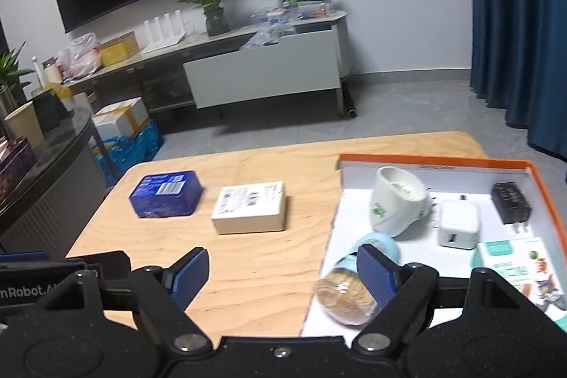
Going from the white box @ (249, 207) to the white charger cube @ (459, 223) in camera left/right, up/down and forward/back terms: 197 mm to the right, 10 mm down and 84 mm back.
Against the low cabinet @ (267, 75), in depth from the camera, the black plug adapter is closer.
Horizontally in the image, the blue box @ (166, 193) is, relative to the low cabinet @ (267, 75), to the left.
